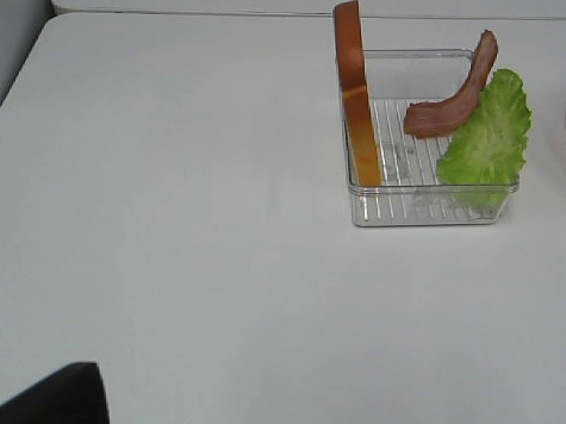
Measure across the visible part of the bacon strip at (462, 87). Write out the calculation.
Physical size ≈ 10.1 cm
Opposite edges: (415, 135), (497, 53)
Size in the image = √((497 - 415)² + (135 - 53)²) = 116 px
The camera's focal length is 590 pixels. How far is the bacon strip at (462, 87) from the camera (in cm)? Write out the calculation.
Depth = focal length · physical size / size in the image = 590 · 10.1 / 116 = 51.4 cm
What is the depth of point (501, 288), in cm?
44.7
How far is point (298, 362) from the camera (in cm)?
39.7
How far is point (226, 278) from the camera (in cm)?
44.1
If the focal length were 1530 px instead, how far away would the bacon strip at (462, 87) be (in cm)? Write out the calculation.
Depth = focal length · physical size / size in the image = 1530 · 10.1 / 116 = 133.2 cm
